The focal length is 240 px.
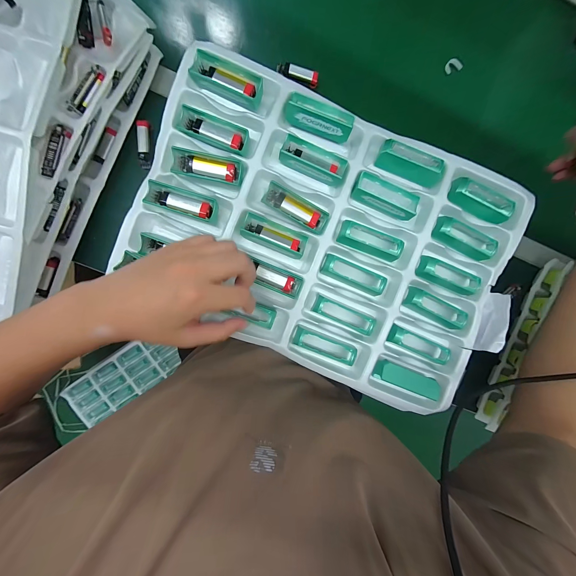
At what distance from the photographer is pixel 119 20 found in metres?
0.329

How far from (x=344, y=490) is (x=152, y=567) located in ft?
0.461

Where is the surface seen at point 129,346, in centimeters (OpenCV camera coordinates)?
(-60.5, 22.3, 92.5)

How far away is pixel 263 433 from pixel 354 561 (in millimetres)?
108

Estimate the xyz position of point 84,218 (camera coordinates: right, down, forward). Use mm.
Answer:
(-312, -107, 372)

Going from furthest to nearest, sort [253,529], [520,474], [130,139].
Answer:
[130,139] > [520,474] > [253,529]

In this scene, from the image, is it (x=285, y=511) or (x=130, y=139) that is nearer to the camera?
(x=285, y=511)

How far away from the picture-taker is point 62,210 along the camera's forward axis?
13.88 inches

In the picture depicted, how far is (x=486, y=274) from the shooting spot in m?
0.315

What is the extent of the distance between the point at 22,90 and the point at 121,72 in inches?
4.59

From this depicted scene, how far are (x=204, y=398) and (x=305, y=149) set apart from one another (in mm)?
299

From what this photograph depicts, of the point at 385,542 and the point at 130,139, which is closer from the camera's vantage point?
the point at 385,542

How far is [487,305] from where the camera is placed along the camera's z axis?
31.9cm

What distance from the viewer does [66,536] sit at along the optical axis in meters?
0.141

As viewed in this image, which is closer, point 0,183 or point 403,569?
point 403,569

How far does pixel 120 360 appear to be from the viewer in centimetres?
91.2

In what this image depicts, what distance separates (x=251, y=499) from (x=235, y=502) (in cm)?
1.2

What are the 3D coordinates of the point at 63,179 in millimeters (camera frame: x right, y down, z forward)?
(-307, -148, 332)

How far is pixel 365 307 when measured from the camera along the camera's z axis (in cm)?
31.1

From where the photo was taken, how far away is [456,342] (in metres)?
0.317

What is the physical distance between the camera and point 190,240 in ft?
0.767

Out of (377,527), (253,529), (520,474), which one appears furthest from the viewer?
(520,474)

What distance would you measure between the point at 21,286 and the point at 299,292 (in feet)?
1.233
